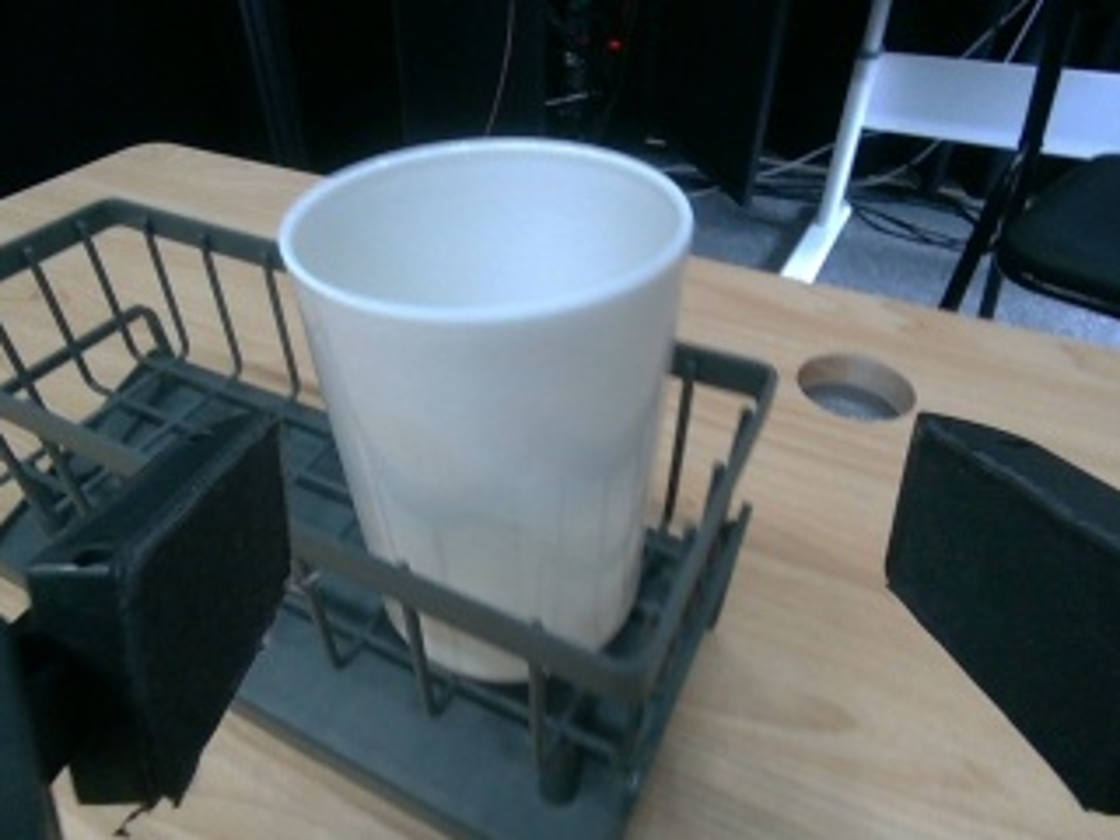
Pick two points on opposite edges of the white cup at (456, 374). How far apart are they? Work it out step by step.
True size ≈ 6.3 cm
Edges: (312, 352), (661, 407)
Size in the image = √((661 - 312)² + (407 - 352)²) = 353 px
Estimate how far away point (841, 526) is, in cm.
27.5
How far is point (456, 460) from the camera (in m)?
0.129
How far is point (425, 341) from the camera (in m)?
0.112
